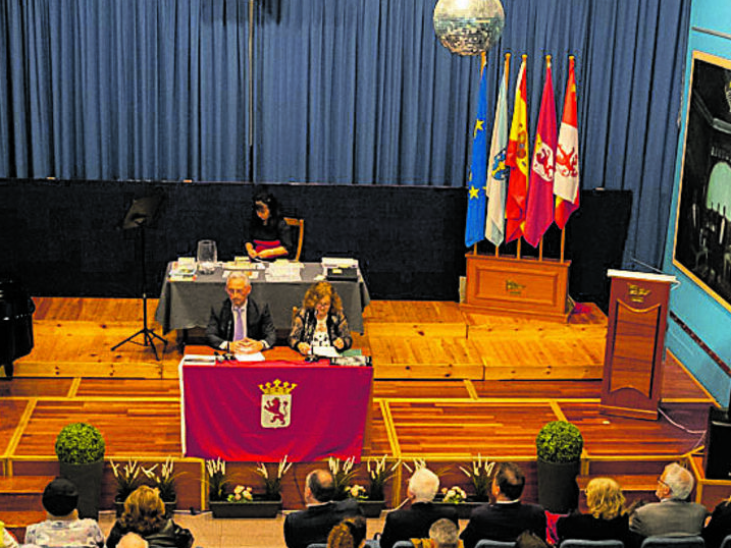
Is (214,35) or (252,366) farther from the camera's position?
(214,35)

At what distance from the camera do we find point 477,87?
46.3 ft

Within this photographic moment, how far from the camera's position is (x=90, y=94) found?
13.9 metres

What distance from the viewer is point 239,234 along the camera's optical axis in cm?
1419

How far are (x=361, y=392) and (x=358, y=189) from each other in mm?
4691

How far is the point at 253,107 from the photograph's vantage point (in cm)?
1408

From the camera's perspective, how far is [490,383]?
11649 mm

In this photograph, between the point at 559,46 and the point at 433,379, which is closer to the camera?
the point at 433,379

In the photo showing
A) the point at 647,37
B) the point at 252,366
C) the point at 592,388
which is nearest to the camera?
the point at 252,366

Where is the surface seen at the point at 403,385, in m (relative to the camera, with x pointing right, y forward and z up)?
(0.33, 11.56, -0.97)

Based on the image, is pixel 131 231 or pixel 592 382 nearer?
pixel 592 382

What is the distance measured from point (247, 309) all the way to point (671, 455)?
3.71 metres

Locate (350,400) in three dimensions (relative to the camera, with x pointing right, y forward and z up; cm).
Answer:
(-11, 984, -94)

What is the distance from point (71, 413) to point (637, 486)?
447 centimetres

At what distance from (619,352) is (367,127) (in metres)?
4.54

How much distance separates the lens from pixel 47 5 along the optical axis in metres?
13.6

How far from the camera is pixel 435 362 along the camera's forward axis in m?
12.2

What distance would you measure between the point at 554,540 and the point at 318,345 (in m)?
2.48

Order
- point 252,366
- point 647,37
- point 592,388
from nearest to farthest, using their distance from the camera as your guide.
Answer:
point 252,366, point 592,388, point 647,37

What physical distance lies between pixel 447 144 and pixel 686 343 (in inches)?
138

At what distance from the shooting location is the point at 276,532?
30.7 feet

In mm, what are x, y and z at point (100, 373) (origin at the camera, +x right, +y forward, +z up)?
(-2288, 11562, -863)

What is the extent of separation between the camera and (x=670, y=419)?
10.9 metres
